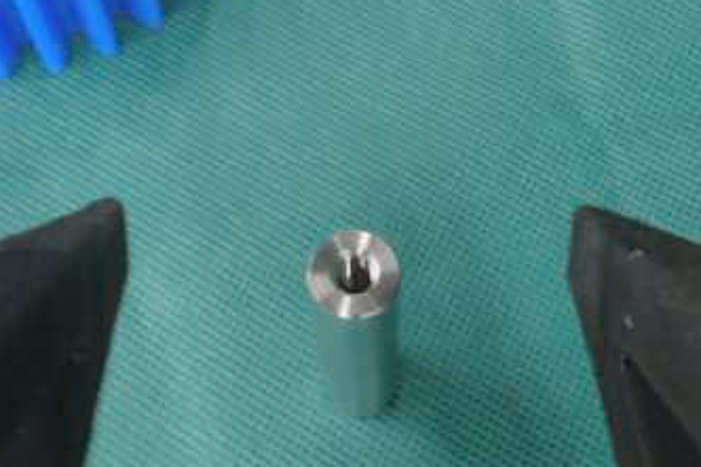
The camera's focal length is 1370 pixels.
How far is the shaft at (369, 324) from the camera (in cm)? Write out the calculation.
Physical size ≈ 1.0 cm
Edge pixels: (321, 324), (398, 324)
Apparent size = 398 - 321 = 77 px
Distance from the camera = focal length · physical size / apparent size = 1370 · 1.0 / 77 = 17.8 cm
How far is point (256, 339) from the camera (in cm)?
21.7
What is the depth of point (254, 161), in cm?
23.0
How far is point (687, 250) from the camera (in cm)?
13.5
